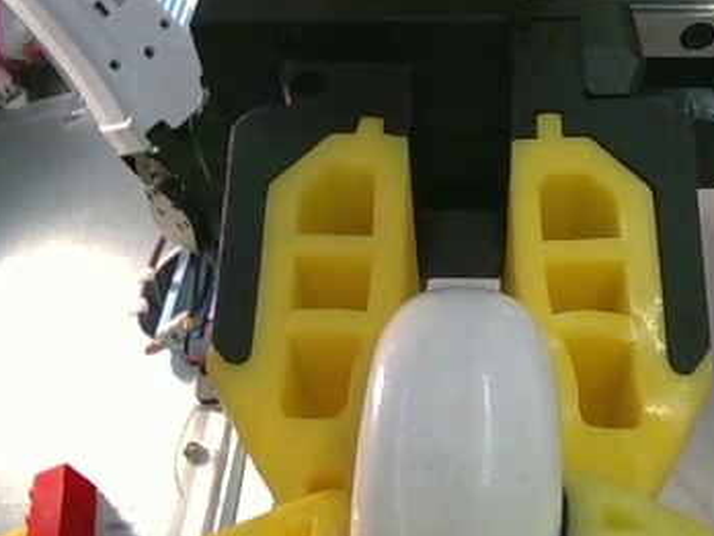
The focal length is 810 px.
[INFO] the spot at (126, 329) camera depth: 0.572 m.
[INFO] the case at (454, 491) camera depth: 0.070 m.
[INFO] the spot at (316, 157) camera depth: 0.114 m.
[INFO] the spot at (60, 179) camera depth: 0.727 m.
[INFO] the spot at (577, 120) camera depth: 0.112 m.
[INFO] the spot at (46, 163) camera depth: 0.754 m.
